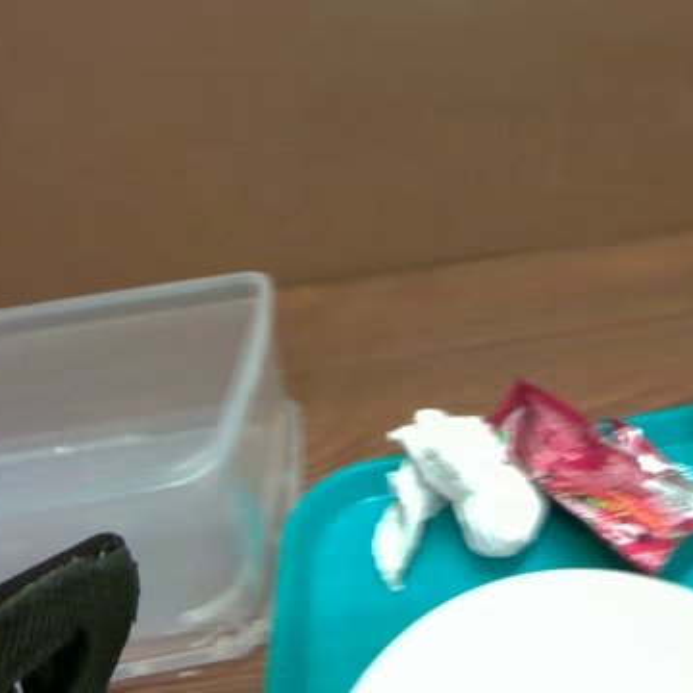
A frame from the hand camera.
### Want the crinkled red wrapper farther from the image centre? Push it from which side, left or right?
Left.

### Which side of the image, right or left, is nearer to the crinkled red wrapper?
Right.

